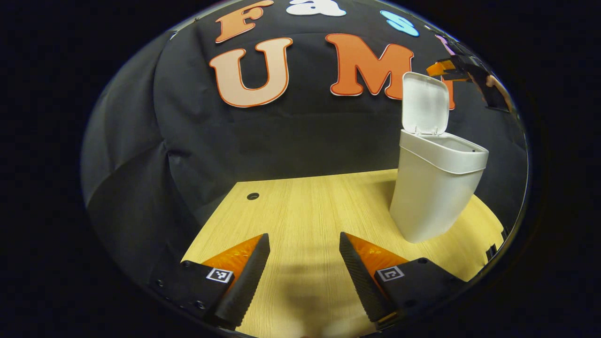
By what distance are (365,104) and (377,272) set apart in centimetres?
54.9

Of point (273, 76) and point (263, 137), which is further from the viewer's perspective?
point (263, 137)

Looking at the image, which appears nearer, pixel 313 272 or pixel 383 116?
pixel 313 272

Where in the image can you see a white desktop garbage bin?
(434,188)

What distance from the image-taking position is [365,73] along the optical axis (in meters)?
0.37

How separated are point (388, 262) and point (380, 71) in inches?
23.49

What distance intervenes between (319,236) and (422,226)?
27.9cm

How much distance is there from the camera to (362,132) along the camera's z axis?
20.45 inches

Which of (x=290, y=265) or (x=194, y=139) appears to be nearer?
(x=290, y=265)

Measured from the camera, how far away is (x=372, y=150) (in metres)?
0.57

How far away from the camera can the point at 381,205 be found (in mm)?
471

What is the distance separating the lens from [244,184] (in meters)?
0.66

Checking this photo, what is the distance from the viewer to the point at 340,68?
1.196 ft

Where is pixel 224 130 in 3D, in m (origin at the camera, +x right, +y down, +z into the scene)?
(-0.286, -0.178, 0.490)

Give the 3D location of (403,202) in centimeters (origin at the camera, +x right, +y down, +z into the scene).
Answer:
(28.4, 9.6, 34.3)

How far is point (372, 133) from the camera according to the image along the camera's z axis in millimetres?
519

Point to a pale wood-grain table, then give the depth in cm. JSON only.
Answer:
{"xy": [309, 206], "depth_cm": 50.2}

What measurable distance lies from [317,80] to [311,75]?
0.084 feet

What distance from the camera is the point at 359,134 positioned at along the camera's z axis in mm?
527
